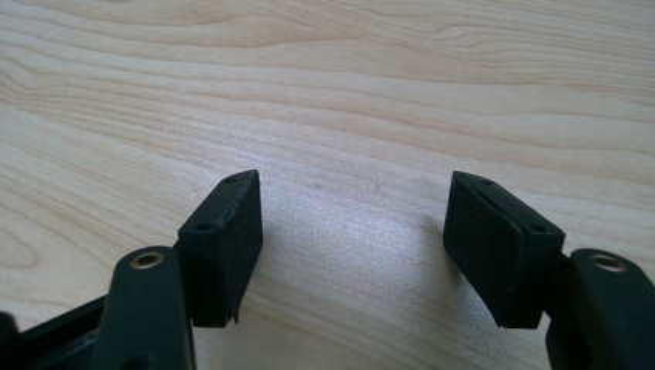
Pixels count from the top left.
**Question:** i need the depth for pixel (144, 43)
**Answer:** Pixel (144, 43) appears at a camera distance of 15.1 cm.

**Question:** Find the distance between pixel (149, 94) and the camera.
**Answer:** Pixel (149, 94) appears at a camera distance of 13.7 cm.

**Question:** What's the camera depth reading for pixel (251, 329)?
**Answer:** Seen from the camera, pixel (251, 329) lies at a depth of 9.4 cm.

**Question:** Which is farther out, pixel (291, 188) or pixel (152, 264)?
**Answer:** Ranking pixel (291, 188) and pixel (152, 264) by depth, the farther comes out as pixel (291, 188).

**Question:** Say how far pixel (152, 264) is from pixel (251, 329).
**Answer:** Pixel (152, 264) and pixel (251, 329) sit about 4.2 cm from each other.

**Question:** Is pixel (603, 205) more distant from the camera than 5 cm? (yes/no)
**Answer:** Yes.

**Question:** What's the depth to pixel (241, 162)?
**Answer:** The z-distance from the camera to pixel (241, 162) is 12.0 cm.

